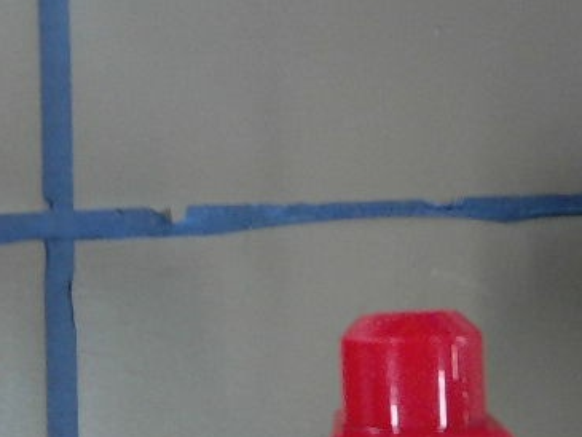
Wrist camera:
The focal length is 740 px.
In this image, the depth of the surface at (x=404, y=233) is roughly 24cm.
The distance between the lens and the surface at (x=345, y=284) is 24cm.
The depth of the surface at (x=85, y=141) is 25cm.
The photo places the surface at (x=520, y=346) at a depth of 23cm.
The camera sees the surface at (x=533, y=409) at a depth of 23cm.
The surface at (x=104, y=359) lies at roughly 24cm from the camera.
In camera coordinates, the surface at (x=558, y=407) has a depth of 23cm.
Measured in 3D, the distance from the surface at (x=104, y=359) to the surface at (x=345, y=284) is 8cm.
